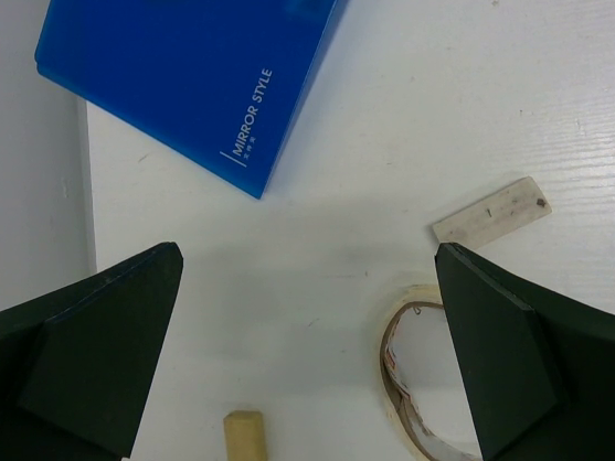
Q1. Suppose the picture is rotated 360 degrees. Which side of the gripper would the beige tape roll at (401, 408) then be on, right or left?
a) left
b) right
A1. b

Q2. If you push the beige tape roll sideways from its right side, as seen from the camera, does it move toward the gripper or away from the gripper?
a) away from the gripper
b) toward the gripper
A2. b

